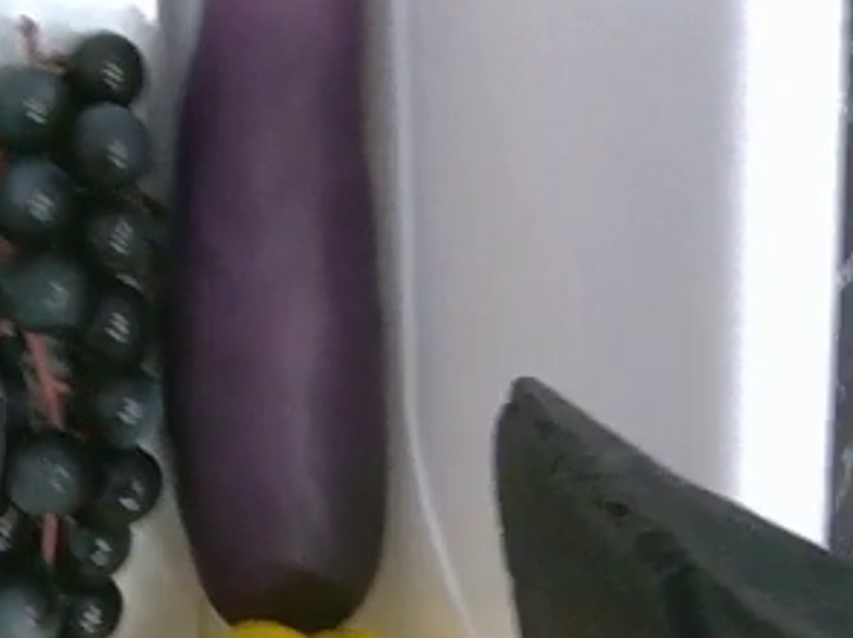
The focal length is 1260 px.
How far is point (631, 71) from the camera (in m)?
0.188
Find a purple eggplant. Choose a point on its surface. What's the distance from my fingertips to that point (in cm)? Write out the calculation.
Where the fingertips would meet: at (239, 405), depth ≈ 14.9 cm
Purple eggplant: at (274, 300), depth ≈ 26.1 cm
Ahead = object depth − fingertip depth = 26.1 − 14.9 = 11.2 cm
Right of the fingertips ≈ 0.6 cm
Down from the fingertips ≈ -0.8 cm
Total distance = √(ahead² + right² + down²) = √(11.2² + 0.6² + (-0.8)²) = 11.2 cm
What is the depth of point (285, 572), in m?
0.265
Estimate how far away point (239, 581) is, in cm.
26.7
